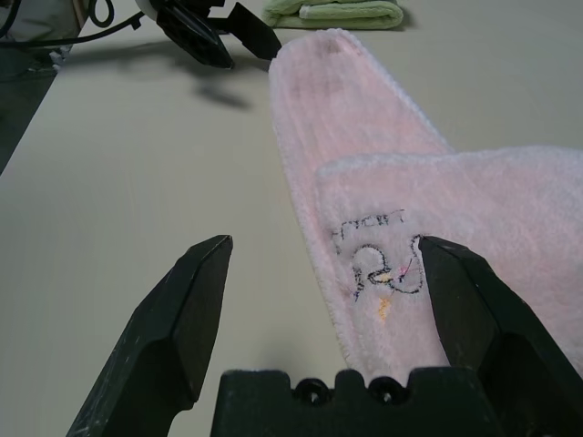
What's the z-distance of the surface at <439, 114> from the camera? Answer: 298mm
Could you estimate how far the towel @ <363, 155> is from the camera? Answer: 228mm
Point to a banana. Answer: This image doesn't seem to have a banana in it.
